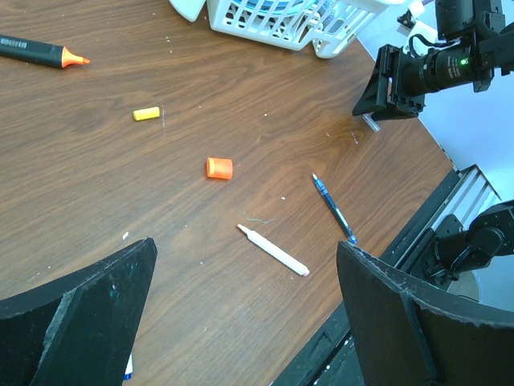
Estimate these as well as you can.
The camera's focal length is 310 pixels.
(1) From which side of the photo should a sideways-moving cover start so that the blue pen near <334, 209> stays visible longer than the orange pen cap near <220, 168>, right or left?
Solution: left
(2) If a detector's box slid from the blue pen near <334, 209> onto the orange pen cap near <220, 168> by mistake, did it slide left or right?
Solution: left
